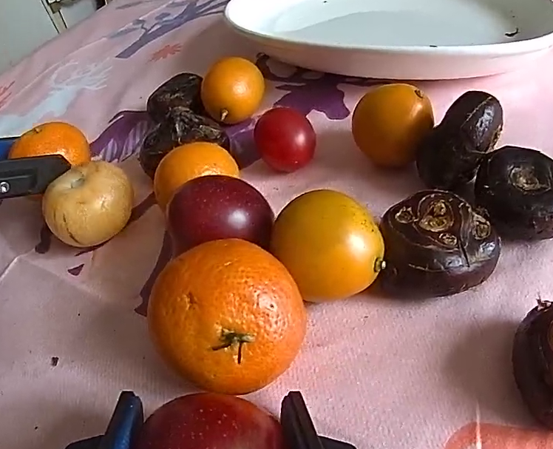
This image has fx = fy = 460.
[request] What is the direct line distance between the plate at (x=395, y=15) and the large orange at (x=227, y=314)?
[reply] 32.2 centimetres
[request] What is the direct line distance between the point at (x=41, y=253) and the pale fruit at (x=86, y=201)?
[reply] 5.2 centimetres
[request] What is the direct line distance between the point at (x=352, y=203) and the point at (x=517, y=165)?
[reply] 7.5 centimetres
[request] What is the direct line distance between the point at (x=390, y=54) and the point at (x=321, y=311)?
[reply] 14.2 centimetres
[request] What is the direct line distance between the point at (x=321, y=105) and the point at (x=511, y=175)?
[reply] 12.5 centimetres
